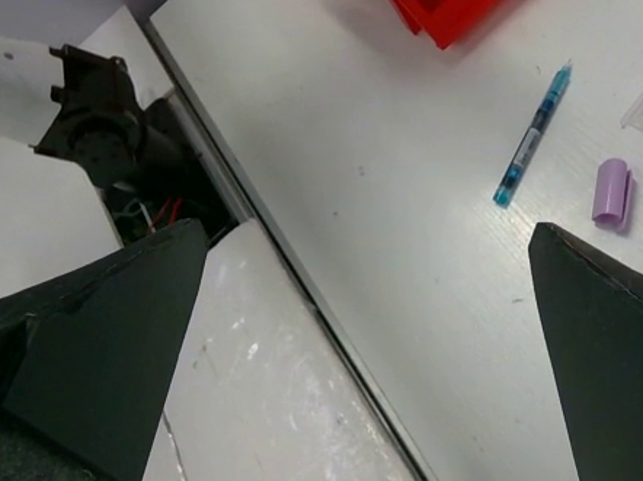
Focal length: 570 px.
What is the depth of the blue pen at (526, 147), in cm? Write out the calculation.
Physical span ≈ 11.9 cm
Endpoints: (499, 203), (569, 63)
Span in pixels = √((569 − 499)² + (203 − 63)²) = 157 px
Depth = focal length × physical span / span in pixels = 570 × 11.9 / 157 = 43.2 cm
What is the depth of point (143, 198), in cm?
51.9
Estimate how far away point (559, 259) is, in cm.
12.4
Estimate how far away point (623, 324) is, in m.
0.091
